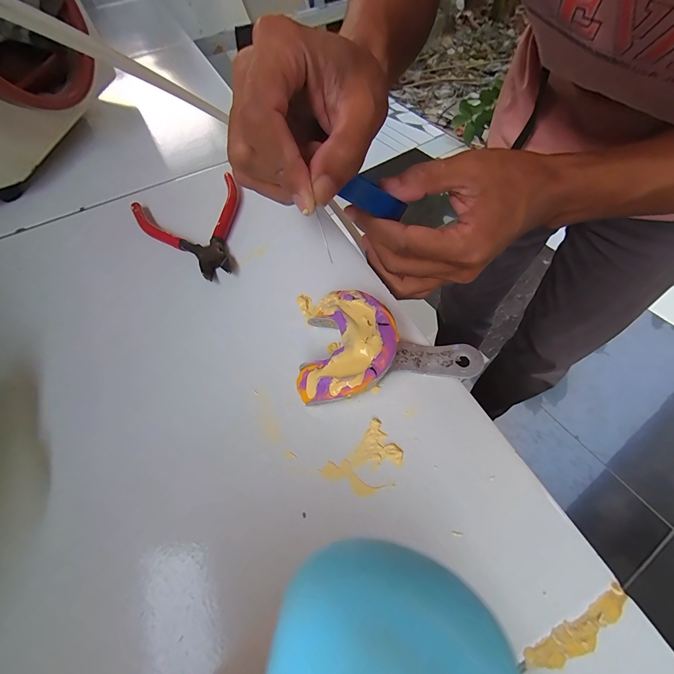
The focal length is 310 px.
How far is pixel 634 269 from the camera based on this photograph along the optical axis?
0.42 metres

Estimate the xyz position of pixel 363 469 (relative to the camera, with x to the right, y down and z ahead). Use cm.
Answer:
(1.3, 6.5, 15.3)

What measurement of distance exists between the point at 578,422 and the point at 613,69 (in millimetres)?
999

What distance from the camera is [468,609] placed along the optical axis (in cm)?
12.7

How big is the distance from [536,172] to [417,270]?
9.4 centimetres

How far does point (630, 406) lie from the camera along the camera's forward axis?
38.11 inches

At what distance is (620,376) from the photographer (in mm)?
1010

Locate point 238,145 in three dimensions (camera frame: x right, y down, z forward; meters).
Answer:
(-0.046, -0.090, 0.148)

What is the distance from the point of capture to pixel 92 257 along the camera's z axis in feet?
0.93

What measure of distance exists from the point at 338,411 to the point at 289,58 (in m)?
0.17

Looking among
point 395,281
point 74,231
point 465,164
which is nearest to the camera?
point 465,164

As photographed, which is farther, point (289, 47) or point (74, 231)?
point (74, 231)

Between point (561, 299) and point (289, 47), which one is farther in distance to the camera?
point (561, 299)

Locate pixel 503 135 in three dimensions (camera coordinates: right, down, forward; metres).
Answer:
(0.236, -0.286, 0.448)

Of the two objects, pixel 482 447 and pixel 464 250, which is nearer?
pixel 482 447

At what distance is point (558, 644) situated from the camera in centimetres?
11.5

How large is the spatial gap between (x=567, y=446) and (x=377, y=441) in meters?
1.03

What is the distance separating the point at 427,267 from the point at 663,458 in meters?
1.17

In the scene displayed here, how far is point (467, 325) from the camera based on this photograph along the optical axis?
71.4cm

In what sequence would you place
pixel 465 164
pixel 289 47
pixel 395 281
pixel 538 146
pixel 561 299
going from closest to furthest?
pixel 289 47 < pixel 465 164 < pixel 395 281 < pixel 538 146 < pixel 561 299

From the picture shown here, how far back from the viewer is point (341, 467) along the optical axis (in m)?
0.15

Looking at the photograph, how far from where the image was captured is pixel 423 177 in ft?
0.62

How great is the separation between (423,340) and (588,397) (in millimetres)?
1088
